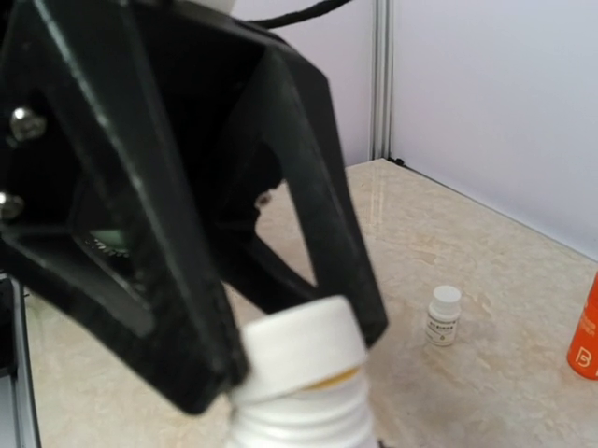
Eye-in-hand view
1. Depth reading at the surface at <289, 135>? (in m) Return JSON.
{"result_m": 0.113}
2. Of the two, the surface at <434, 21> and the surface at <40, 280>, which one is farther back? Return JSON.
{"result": "surface at <434, 21>"}
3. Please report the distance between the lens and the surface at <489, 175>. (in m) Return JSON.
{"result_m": 0.791}
